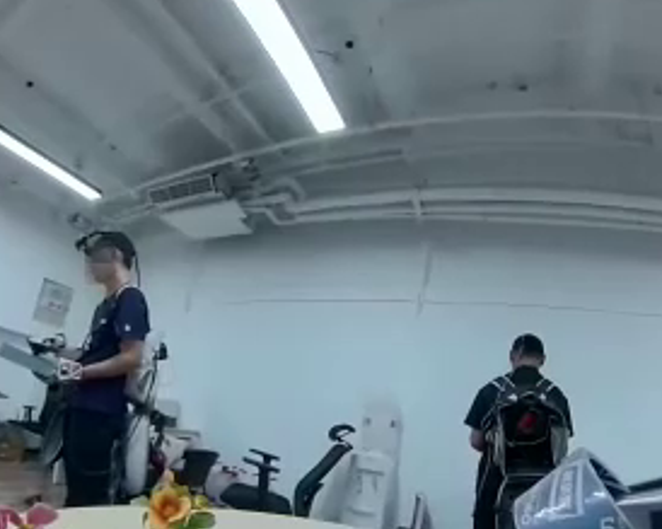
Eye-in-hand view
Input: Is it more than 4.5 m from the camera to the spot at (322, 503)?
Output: no
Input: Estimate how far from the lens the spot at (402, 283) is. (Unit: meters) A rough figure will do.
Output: 3.37 m
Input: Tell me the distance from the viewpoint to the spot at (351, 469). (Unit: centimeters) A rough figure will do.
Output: 245 cm
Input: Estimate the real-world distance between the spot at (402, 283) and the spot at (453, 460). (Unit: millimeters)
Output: 1640 mm
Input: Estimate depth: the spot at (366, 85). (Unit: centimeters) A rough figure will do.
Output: 313 cm
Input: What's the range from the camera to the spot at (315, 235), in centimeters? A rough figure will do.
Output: 402 cm
